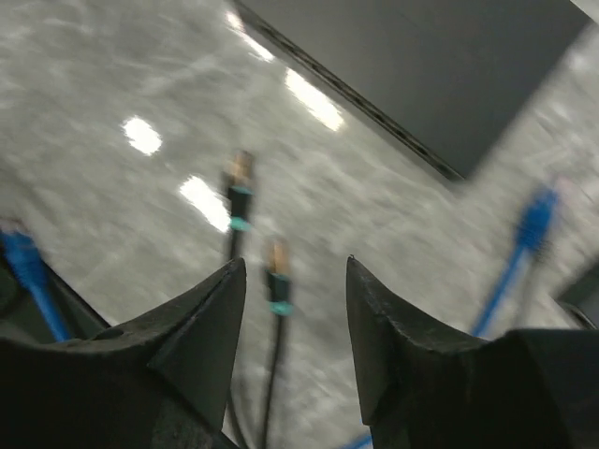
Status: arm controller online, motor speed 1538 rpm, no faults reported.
[request] whether the spot at (182, 237) is farther from the viewer than the point at (373, 108)
(Y/N)
[reply] Y
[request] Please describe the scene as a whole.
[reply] Two black gripper fingers reach in from the bottom of the view over a glossy, mottled grey surface that reflects bright lights. Black cables with green bands near their ends lie between and beyond the fingers, and blue cables are visible on both sides. A large, dark, flat object occupies the upper right, and the scene is somewhat blurred.
[request] The spot at (26, 221) is how far from the camera? In cm, please.
[reply] 22.0
[request] Compute the depth of the spot at (143, 203) in camera coordinates. In cm, please.
[reply] 21.8
[request] Compute the depth of the spot at (234, 173) in camera coordinates. In cm, please.
[reply] 21.6
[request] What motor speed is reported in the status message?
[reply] 1538 rpm
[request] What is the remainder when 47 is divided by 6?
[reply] The remainder is 5.
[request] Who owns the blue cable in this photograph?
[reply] The photograph does not indicate who owns the blue cable.
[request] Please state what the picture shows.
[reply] The picture shows black and blue cables and dark, flat-sided objects on a shiny grey surface, with two black gripper fingers in the foreground.
